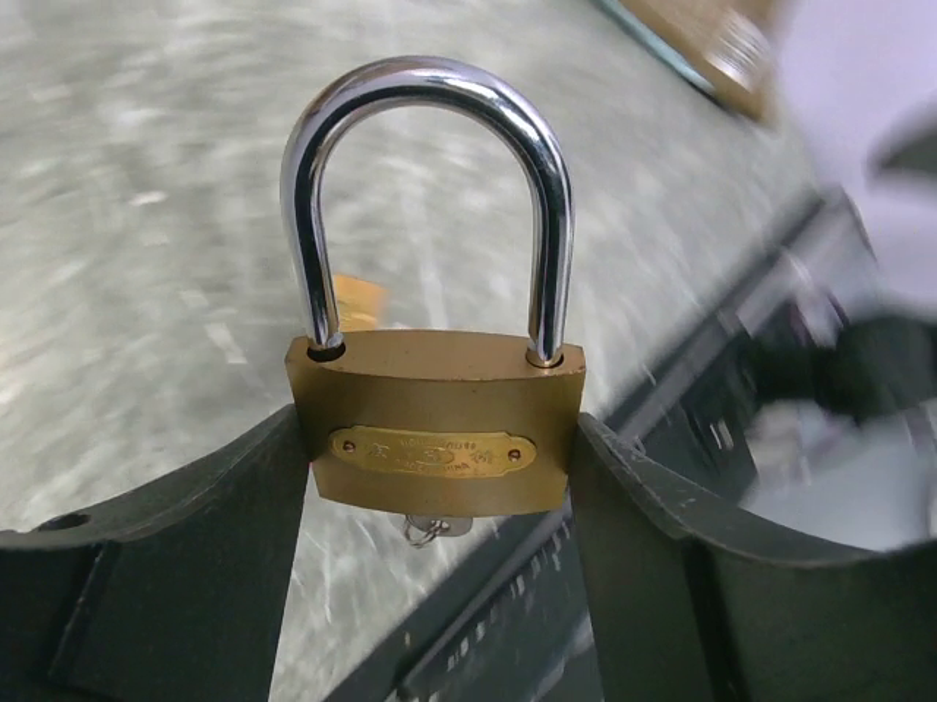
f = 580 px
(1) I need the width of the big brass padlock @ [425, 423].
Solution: It measures about 5.3 centimetres.
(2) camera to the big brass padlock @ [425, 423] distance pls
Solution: Roughly 12.9 centimetres.
